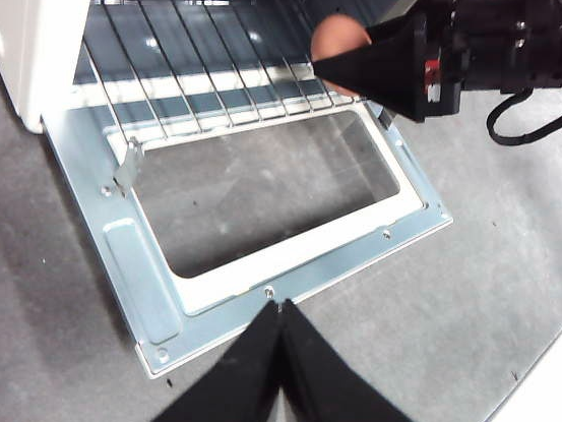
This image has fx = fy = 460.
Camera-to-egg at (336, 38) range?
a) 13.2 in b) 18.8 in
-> a
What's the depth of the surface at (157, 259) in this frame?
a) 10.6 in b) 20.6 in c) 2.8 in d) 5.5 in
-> a
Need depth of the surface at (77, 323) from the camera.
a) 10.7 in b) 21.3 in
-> a
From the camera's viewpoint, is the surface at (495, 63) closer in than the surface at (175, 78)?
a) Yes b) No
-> a
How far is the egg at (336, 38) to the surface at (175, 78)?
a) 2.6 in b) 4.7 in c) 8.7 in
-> b
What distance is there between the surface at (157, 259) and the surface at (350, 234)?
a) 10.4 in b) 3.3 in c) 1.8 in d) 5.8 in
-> d
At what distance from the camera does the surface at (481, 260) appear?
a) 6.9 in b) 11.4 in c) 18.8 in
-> c
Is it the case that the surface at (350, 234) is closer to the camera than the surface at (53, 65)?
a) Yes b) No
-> b
